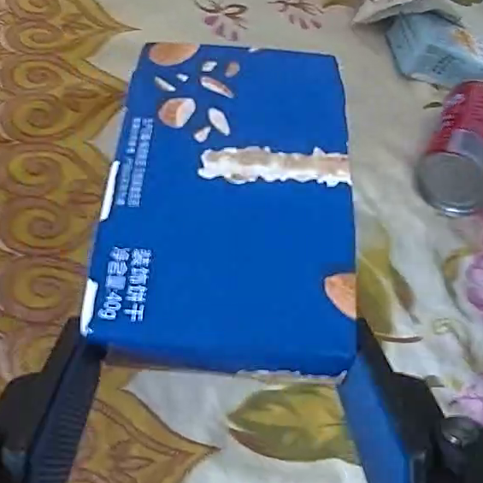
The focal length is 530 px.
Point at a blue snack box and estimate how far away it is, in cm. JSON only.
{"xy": [226, 237], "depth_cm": 11.4}
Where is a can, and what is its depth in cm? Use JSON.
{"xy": [458, 167], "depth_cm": 27.9}
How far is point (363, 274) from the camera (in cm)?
26.7
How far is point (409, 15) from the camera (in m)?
0.349
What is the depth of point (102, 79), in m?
0.275
